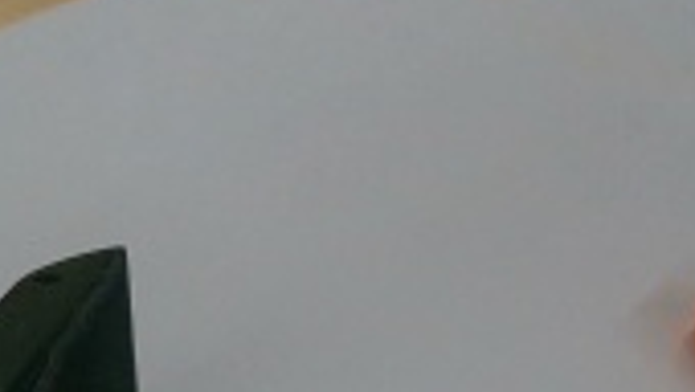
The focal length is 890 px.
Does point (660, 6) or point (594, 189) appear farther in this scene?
point (660, 6)

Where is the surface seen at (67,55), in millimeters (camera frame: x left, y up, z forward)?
(113, 56, 365)

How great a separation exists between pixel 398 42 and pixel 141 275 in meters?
0.174

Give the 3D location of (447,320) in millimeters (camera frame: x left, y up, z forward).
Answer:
(-34, -43, 305)

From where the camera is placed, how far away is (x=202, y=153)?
0.341 m

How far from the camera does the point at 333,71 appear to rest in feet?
1.273

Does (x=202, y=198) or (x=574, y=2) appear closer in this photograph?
(x=202, y=198)

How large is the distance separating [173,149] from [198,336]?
0.087 metres

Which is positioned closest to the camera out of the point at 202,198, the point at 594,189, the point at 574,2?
the point at 202,198

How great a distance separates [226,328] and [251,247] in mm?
36

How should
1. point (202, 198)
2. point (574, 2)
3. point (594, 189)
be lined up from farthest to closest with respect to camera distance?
point (574, 2), point (594, 189), point (202, 198)

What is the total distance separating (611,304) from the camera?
324mm

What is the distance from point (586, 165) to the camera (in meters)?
0.374

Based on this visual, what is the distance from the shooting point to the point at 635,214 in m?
0.360

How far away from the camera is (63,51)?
366 mm

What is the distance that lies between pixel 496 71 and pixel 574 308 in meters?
0.131

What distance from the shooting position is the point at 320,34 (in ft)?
1.326

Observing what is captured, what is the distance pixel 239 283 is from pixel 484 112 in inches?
5.63

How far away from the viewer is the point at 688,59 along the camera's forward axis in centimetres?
44.0

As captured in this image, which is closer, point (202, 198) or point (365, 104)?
point (202, 198)

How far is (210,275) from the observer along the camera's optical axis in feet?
0.989

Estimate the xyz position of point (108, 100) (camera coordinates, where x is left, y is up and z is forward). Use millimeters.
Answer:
(94, 37, 352)

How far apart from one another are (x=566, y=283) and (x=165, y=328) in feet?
0.480
